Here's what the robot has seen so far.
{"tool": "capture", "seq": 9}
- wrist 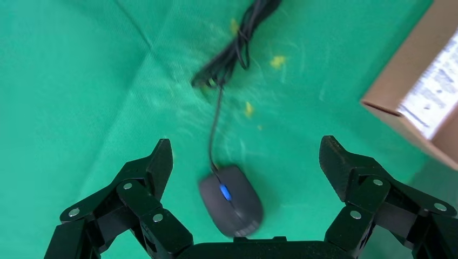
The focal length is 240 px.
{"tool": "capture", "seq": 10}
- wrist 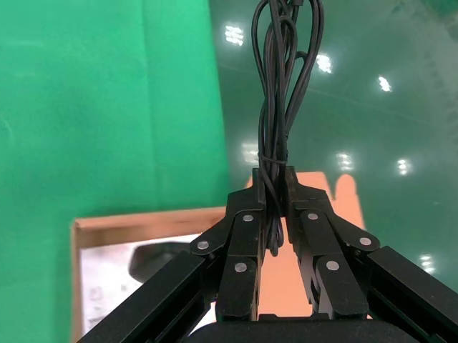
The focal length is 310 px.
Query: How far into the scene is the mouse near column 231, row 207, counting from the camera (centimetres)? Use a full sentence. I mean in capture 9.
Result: The mouse near column 231, row 207 has a depth from the camera of 27.3 cm.
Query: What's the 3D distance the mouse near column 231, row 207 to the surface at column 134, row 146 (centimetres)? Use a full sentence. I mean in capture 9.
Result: A string stretched from the mouse near column 231, row 207 to the surface at column 134, row 146 would measure 12.8 cm.
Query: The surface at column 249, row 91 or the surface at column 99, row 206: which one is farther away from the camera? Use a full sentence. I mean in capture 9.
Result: Seen from the camera, of the surface at column 249, row 91 and the surface at column 99, row 206 the further one is the surface at column 249, row 91.
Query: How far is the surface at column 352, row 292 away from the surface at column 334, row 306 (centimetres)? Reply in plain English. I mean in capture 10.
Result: Straight-line distance, the surface at column 352, row 292 to the surface at column 334, row 306: 0.8 cm.
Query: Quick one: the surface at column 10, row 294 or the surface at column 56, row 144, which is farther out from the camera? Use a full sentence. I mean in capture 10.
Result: Between the surface at column 56, row 144 and the surface at column 10, row 294, the greater distance from the camera belongs to the surface at column 56, row 144.
